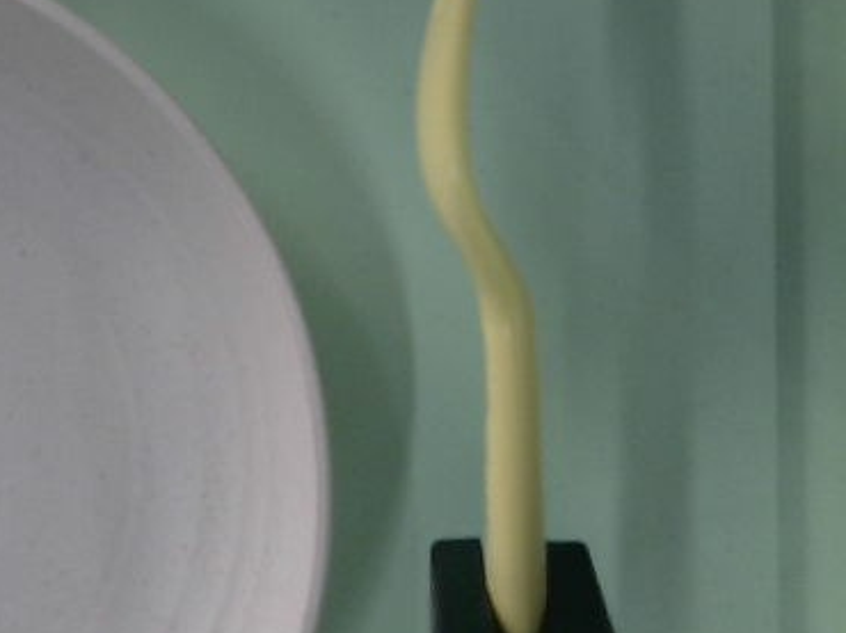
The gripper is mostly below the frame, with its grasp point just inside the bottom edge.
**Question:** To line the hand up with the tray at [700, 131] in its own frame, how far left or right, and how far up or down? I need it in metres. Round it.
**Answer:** The alignment correction needed for the tray at [700, 131] in the gripper frame is 0.04 m to the right and 0.07 m up.

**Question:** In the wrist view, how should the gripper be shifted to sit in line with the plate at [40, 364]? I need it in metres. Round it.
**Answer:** Jog 0.09 m to the left and 0.03 m up.

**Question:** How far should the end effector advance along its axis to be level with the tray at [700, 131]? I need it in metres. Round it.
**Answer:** 0.05 m along the approach axis.

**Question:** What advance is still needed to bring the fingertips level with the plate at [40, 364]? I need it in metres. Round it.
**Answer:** It's 0.04 m.

